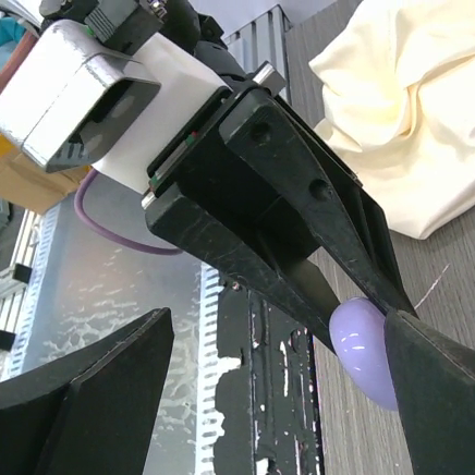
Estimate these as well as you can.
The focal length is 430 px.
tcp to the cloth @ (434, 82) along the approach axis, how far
Something like 25 cm.
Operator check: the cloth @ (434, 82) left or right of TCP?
Looks like right.
